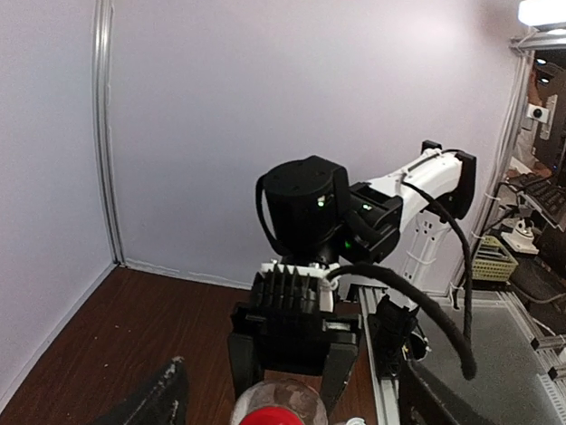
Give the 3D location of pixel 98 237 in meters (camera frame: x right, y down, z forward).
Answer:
(-0.520, 0.068, 0.751)

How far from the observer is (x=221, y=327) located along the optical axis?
649mm

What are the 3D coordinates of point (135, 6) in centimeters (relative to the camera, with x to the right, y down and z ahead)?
(-36.6, -50.8, 57.8)

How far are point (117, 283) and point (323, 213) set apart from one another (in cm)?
71.9

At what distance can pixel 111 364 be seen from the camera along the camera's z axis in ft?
1.644

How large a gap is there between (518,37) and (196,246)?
0.986 metres

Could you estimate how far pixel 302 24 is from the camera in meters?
0.573

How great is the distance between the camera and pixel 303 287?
0.495 feet

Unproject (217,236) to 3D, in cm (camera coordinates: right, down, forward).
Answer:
(-17.2, 6.2, 79.3)

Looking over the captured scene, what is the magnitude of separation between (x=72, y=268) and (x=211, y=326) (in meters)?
0.387

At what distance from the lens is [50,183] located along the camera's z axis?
545mm

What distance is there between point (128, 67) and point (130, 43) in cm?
6.3

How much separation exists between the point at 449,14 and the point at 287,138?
48.2 centimetres

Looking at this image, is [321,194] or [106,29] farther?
[106,29]

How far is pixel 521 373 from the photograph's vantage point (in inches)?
20.27

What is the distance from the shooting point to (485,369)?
54.4 cm

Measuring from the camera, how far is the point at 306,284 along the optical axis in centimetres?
15.2

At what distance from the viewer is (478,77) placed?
1.837ft

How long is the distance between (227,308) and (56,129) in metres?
0.588

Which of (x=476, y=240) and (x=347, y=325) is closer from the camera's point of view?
(x=347, y=325)

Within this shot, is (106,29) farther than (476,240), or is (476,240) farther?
(476,240)

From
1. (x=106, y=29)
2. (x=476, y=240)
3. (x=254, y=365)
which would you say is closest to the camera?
(x=254, y=365)

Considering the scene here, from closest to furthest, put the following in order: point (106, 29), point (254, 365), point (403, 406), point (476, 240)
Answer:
point (403, 406) < point (254, 365) < point (106, 29) < point (476, 240)
